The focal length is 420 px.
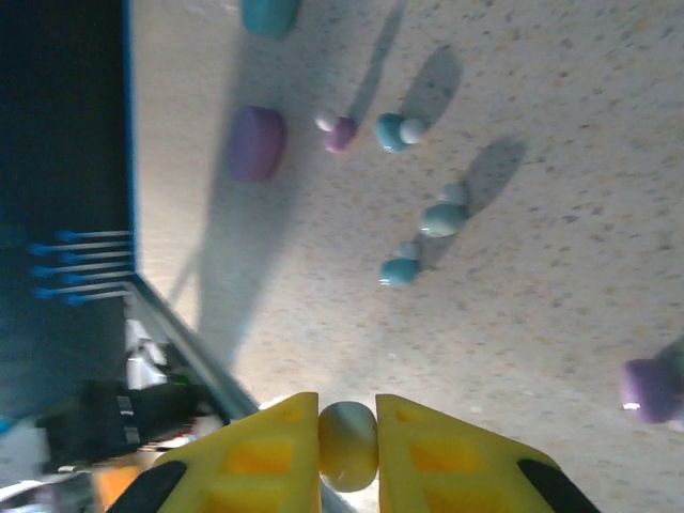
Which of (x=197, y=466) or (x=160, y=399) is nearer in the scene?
(x=197, y=466)

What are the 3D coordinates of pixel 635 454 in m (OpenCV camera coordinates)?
(0.107, 0.071, 0.152)

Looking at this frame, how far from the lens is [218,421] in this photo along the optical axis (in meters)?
0.452

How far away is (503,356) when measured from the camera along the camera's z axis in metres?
0.189

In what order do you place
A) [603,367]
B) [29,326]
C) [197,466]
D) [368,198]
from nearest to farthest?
1. [197,466]
2. [603,367]
3. [368,198]
4. [29,326]

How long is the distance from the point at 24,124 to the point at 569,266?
70.9 centimetres

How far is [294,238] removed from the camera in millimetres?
311

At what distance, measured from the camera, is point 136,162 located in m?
0.620

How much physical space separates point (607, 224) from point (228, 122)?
1.049 ft

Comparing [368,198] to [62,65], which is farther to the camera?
[62,65]

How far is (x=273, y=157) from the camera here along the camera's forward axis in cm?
30.7

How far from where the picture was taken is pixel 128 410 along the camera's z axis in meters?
0.444

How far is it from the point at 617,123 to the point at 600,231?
0.125 ft

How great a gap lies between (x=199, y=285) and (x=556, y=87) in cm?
40.7

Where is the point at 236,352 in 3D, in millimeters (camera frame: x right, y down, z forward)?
(-105, 90, 412)

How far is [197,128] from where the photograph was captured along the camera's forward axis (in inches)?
16.90

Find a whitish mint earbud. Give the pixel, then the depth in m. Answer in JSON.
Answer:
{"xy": [347, 439], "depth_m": 0.085}

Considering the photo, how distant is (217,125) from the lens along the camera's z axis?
0.393 metres
